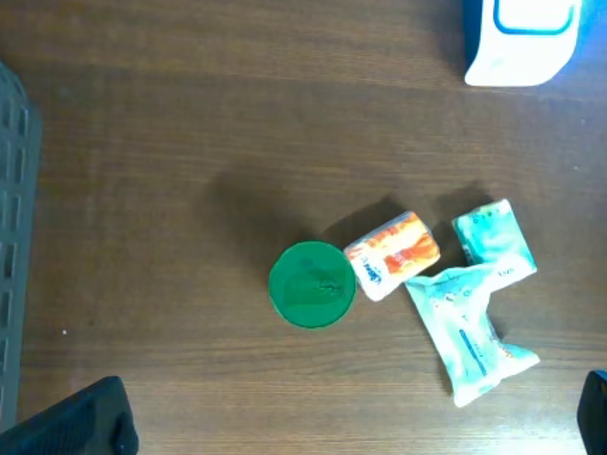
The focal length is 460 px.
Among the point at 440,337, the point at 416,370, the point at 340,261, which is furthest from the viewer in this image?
the point at 416,370

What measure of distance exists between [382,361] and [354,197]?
0.516 feet

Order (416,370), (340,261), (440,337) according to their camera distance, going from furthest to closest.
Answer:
(416,370)
(440,337)
(340,261)

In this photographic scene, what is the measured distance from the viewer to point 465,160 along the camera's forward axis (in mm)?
434

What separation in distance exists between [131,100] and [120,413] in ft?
1.267

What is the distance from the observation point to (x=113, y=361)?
1.372 ft

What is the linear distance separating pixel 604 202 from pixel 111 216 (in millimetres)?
477

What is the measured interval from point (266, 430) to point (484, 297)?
0.230 meters

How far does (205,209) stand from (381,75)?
21.0 centimetres

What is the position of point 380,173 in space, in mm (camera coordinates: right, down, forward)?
(74, -52, 432)

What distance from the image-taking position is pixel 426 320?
400 millimetres

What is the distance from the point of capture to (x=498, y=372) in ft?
1.244

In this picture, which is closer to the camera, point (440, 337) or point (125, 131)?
point (440, 337)

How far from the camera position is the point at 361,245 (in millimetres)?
405

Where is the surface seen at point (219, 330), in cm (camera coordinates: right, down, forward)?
(-7.4, 9.3, 42.1)

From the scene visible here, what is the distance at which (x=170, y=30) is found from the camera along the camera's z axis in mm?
439

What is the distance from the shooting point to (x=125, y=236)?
42.6 cm

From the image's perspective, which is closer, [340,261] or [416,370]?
[340,261]

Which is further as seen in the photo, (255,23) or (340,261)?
(255,23)

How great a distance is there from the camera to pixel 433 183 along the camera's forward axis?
1.418 ft

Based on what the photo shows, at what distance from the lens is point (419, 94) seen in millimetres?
438

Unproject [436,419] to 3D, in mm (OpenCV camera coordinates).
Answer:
(127, 183, 418)

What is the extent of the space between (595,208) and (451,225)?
6.08 inches
